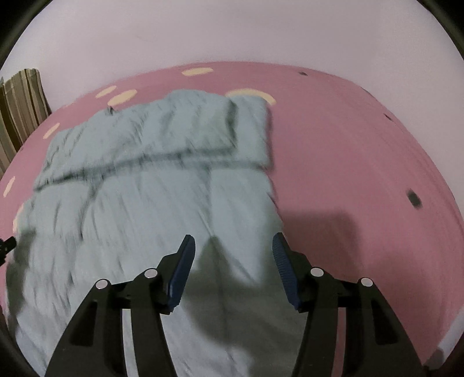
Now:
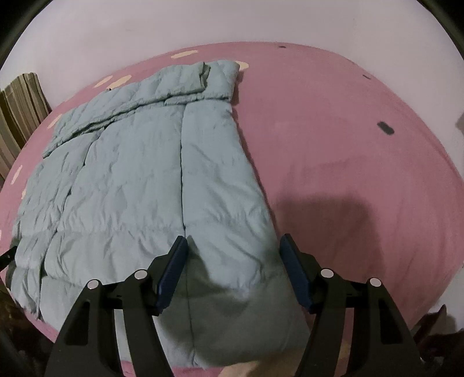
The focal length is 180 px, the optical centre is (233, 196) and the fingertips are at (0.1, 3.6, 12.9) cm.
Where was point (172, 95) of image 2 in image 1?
[191, 150]
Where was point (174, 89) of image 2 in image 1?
[194, 141]
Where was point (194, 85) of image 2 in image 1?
[221, 139]
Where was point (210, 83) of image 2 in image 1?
[241, 137]
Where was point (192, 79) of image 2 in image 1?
[217, 127]
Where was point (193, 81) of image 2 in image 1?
[218, 131]
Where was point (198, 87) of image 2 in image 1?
[226, 143]
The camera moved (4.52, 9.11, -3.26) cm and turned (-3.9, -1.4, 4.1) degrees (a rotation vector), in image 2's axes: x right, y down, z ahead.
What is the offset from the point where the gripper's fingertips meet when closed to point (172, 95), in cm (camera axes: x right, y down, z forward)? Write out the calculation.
In image 1: (191, 150)
Lens distortion: too large to triangulate
Estimated depth: about 23.1 cm
Right of the camera: about -9.4 cm
Down from the camera: about -15.5 cm
From the fingertips = (right, down, depth) - fingertips = (-9.4, -15.5, 23.1) - (0.1, 3.6, 12.9) = (-9.5, -19.1, 10.2) cm
Between the fingers? no
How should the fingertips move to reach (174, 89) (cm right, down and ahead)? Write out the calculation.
In image 1: (194, 141)
Lens distortion: too large to triangulate
Estimated depth: about 23.1 cm
Right of the camera: about -9.1 cm
Down from the camera: about -16.6 cm
From the fingertips = (right, down, depth) - fingertips = (-9.1, -16.6, 23.1) - (0.1, 3.6, 12.9) = (-9.2, -20.2, 10.2) cm
Between the fingers? no
